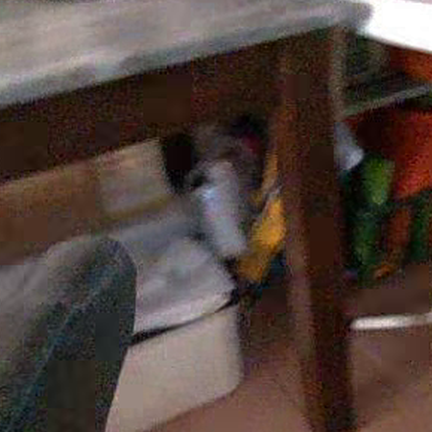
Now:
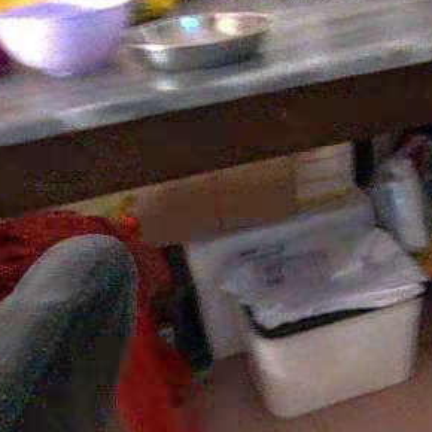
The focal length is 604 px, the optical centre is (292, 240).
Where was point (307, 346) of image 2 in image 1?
hidden
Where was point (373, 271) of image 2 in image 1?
[176, 286]
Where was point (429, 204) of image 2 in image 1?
[245, 206]
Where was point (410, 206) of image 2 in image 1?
[226, 209]
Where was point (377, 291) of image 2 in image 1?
[177, 307]
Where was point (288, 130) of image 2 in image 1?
out of view
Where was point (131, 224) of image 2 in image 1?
out of view
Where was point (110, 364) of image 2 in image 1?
on the gripper
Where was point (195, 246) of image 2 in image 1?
out of view
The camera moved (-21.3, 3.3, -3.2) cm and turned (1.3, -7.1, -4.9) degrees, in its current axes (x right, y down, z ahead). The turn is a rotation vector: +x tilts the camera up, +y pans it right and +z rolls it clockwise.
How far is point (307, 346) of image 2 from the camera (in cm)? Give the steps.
Same point in image 1: hidden, so can't triangulate
Estimated depth ≈ 104.6 cm
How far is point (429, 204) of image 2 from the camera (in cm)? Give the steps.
Same point in image 1: (245, 206)
Lens distortion: small
Corrected for the turn = (245, 206) rotated by (-1.3, 7.1, 4.9) degrees = (322, 219)
Disparity in x = 322 - 429 = -107 px
Pixels from centre = 322 - 292 = 30 px
Depth = (focal length * move right - pixels from centre * move ahead) / disparity = (604 * (-21.3) - 30 * (-3.2)) / (-107) = (-12865.2 - (-96)) / (-107) = -12769.2 / (-107) = 119.3 cm
